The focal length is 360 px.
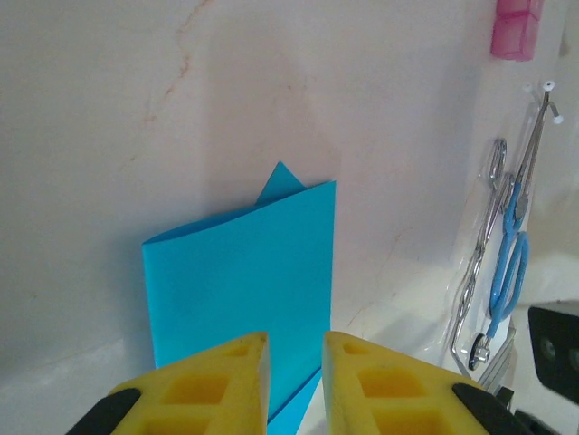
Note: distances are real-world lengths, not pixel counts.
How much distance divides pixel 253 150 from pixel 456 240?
24.2 cm

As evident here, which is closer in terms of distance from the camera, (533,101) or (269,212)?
(269,212)

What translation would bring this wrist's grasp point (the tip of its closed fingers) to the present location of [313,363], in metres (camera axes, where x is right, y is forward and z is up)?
(0.010, 0.084, -0.039)

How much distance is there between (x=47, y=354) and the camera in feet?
0.301

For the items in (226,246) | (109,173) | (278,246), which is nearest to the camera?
(109,173)

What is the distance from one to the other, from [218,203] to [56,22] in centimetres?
6.4

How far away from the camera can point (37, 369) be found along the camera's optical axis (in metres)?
0.091

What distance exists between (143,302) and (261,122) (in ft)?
0.237

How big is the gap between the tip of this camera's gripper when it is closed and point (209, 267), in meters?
0.043

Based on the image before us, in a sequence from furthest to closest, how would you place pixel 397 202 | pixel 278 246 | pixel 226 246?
pixel 397 202
pixel 278 246
pixel 226 246

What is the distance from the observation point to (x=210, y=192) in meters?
0.118

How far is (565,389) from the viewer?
17.4cm

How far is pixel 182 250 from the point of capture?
0.363 ft

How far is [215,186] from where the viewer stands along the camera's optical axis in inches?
4.72

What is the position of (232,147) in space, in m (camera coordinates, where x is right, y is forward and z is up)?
(-0.020, 0.121, 0.024)

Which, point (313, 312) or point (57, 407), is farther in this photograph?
point (313, 312)

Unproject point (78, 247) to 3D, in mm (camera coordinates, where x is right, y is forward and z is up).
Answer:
(-55, 92, -8)

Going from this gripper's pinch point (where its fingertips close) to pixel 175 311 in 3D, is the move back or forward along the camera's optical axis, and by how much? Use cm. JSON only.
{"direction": "forward", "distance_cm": 1.9}

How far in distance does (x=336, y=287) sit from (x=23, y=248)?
5.38 inches

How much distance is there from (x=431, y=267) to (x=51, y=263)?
10.04 inches

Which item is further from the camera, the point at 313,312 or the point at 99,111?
the point at 313,312

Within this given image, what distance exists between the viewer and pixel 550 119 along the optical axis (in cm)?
46.8

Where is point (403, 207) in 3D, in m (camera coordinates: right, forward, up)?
(0.072, 0.224, 0.006)

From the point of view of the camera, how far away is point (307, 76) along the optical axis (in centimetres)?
14.1

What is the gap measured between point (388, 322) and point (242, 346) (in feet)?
0.588

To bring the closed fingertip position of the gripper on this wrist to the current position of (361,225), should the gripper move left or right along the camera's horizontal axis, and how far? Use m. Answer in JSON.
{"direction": "right", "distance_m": 0.037}

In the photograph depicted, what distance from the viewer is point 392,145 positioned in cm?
19.9
